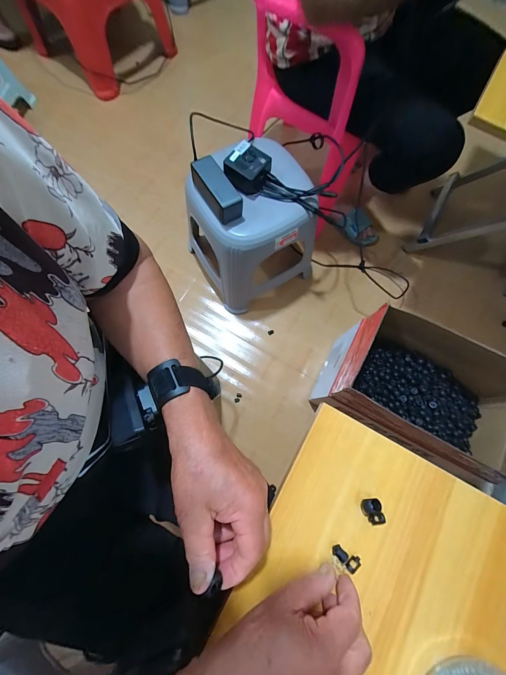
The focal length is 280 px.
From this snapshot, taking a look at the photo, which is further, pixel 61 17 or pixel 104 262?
pixel 61 17

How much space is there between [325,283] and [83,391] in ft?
2.561

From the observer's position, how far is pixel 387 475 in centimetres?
29.5

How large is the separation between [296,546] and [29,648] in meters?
0.504

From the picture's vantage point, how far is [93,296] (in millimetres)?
271

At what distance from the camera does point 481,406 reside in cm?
68.5

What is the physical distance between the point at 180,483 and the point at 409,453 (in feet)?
0.781

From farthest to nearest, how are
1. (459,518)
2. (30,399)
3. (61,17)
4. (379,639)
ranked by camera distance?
(61,17), (459,518), (379,639), (30,399)

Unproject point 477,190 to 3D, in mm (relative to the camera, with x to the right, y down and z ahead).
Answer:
(748, -491, 941)

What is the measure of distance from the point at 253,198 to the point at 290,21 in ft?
1.023

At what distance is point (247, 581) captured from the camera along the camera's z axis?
269 millimetres

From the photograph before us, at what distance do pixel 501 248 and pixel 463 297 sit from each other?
0.232 m

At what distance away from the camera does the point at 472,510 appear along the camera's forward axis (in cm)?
28.9

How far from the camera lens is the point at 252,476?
238 millimetres

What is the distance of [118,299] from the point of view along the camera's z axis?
0.270 meters

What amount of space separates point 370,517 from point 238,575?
143mm

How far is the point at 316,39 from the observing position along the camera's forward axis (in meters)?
0.527

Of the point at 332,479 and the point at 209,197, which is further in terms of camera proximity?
the point at 209,197

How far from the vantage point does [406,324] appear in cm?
56.2

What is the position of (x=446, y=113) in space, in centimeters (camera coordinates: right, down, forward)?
(45.5, -52.6, 66.4)

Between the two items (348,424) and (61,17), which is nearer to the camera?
(348,424)

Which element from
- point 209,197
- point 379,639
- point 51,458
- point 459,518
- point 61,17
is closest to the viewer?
point 51,458

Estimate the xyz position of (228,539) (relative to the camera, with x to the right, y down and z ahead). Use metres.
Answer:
(-0.022, 0.182, 0.255)
